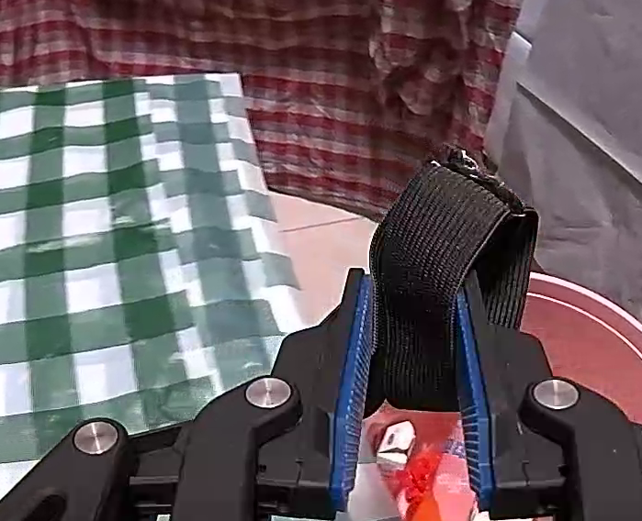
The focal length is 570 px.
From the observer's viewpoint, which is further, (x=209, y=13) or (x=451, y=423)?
(x=209, y=13)

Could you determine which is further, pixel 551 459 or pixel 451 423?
pixel 451 423

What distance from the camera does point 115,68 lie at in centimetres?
74.5

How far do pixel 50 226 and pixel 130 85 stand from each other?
162mm

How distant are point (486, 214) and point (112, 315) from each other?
0.801ft

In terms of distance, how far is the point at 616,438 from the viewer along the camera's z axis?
7.0 cm

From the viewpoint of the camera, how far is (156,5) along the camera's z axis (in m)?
0.681

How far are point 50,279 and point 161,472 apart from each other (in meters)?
0.276

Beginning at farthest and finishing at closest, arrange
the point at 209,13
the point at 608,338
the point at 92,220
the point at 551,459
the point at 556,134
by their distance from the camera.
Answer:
the point at 209,13 > the point at 556,134 > the point at 608,338 > the point at 92,220 > the point at 551,459

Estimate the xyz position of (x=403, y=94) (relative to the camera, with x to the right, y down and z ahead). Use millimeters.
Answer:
(88, -179, 587)

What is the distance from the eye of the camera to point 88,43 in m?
0.725

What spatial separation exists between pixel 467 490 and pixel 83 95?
1.560ft

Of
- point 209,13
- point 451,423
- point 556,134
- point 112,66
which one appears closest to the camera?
point 556,134

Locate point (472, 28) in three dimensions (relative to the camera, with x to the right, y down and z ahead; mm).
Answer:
(149, -229, 513)

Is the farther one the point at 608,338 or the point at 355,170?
the point at 355,170

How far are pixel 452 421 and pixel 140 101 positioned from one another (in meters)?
0.381

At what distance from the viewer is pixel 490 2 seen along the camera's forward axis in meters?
0.484

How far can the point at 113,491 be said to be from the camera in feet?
0.230

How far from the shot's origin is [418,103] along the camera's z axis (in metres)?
0.586

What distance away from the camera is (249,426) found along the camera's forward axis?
8.1 centimetres

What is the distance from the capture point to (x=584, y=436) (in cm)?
7.2

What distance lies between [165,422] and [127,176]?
0.599 feet

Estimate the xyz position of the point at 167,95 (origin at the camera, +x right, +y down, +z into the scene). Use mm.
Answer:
(-129, -130, 441)
